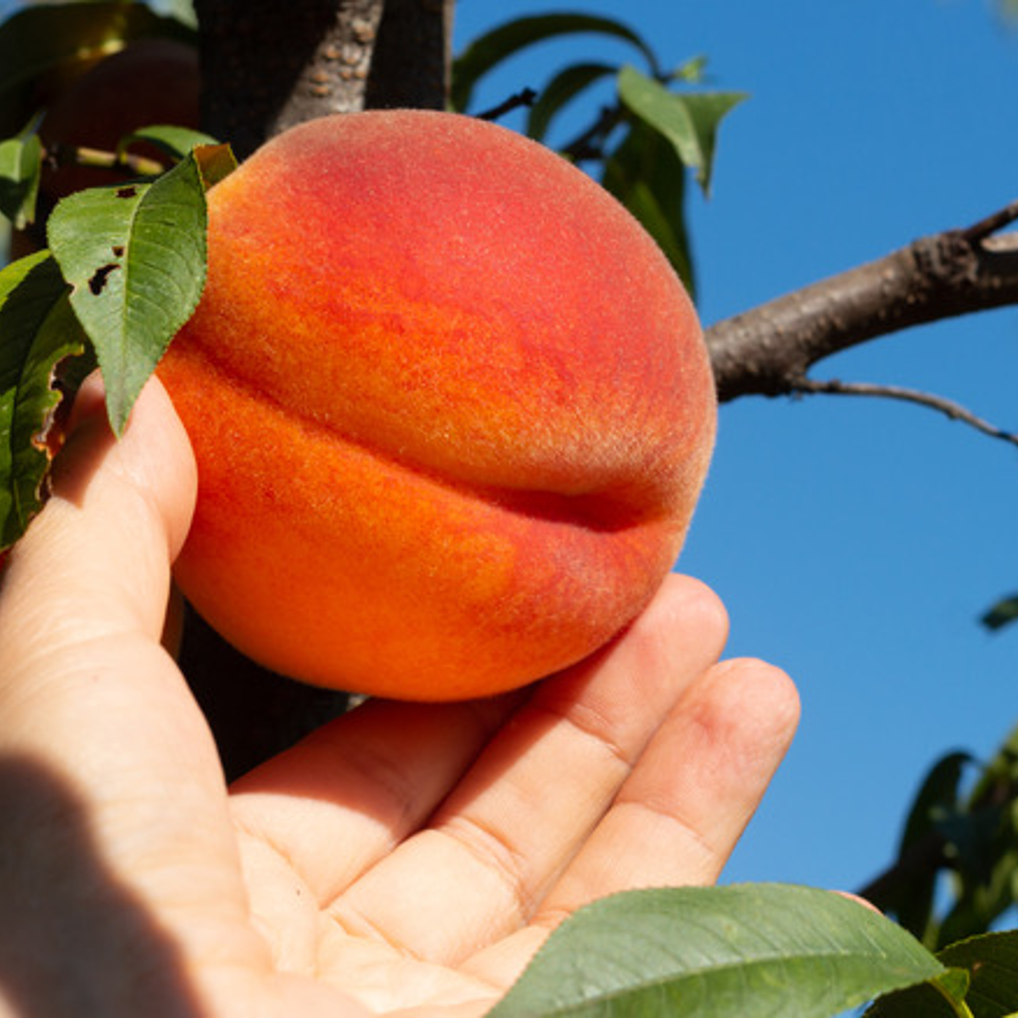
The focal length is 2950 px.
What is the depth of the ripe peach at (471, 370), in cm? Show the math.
Edge pixels: (434, 110), (434, 702)
Actual size ≈ 7.1 cm
Size in pixels = 702 - 110 = 592 px
Depth = focal length × actual size / size in pixels = 2950 × 7.1 / 592 = 35.4 cm
